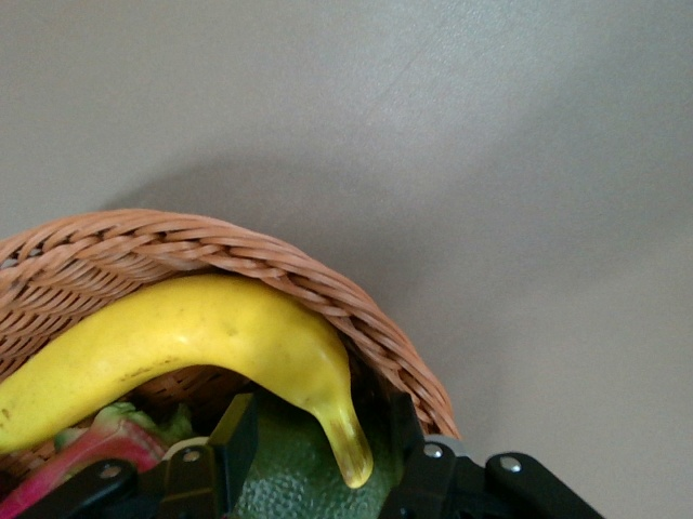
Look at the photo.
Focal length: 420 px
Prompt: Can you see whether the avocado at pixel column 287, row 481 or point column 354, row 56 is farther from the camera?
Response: Point column 354, row 56 is the farther one.

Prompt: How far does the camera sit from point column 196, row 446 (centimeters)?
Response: Roughly 11.8 centimeters from the viewpoint.

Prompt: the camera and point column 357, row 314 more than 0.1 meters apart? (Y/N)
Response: Y.

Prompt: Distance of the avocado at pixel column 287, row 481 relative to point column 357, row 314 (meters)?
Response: Around 0.070 meters, point to point.

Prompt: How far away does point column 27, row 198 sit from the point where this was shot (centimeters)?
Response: Roughly 21.5 centimeters from the viewpoint.

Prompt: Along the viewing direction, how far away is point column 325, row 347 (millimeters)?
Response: I'd estimate 153 millimeters.

